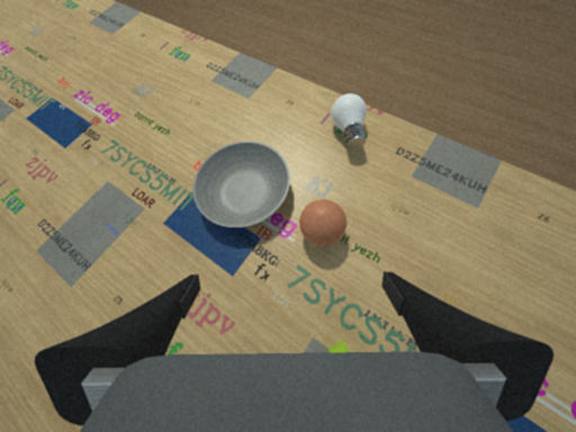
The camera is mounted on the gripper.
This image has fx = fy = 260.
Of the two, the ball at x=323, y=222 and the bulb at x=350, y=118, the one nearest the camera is the ball.
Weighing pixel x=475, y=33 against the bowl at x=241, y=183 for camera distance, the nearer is the bowl at x=241, y=183.
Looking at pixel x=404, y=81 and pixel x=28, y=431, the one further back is pixel x=404, y=81.
